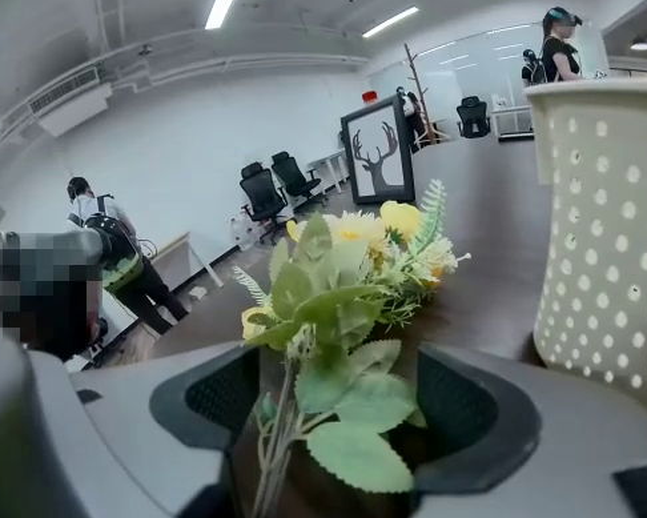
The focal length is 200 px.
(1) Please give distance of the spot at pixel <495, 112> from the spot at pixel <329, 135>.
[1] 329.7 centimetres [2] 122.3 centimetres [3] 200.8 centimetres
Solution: 1
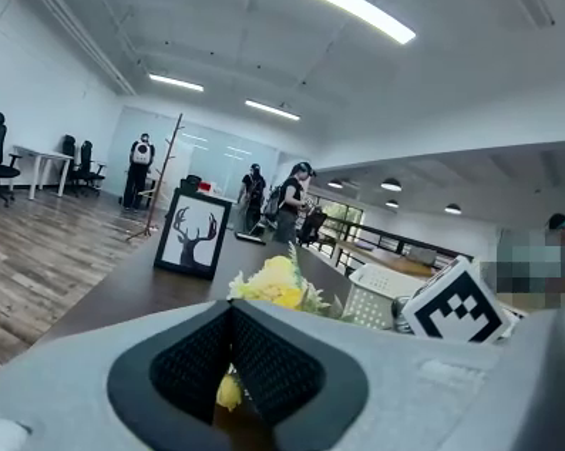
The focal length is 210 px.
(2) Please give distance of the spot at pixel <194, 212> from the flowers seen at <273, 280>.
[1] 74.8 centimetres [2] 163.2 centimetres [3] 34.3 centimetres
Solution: 3
